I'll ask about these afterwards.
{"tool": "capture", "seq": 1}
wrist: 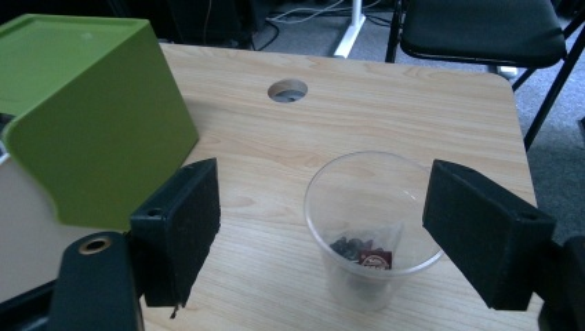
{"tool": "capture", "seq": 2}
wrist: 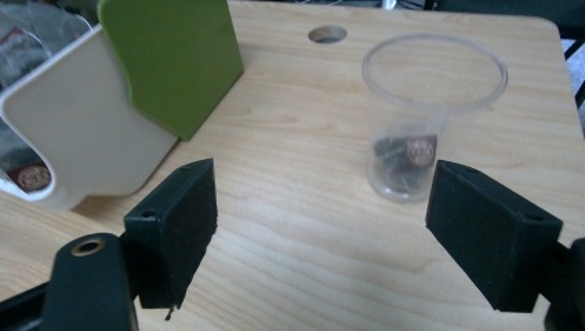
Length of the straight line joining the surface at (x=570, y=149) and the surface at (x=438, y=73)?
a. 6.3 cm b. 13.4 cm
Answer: b
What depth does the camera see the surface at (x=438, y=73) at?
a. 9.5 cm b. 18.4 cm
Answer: b
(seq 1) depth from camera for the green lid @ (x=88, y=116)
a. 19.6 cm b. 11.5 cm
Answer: a
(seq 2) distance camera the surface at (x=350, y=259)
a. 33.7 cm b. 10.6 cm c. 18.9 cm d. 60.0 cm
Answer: c
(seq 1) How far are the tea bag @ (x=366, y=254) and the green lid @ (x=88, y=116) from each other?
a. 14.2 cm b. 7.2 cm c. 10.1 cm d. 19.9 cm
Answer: d
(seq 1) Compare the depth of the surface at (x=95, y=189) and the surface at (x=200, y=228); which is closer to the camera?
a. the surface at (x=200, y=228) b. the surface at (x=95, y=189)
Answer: a
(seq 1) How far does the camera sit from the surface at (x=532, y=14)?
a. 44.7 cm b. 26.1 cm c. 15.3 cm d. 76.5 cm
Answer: d
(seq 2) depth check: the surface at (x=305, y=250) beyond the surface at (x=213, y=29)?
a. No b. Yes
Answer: a
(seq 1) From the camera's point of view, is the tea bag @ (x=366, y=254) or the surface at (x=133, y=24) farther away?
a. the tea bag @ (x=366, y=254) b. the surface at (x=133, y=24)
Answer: b
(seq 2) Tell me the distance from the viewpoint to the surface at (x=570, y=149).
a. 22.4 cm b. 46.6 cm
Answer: a
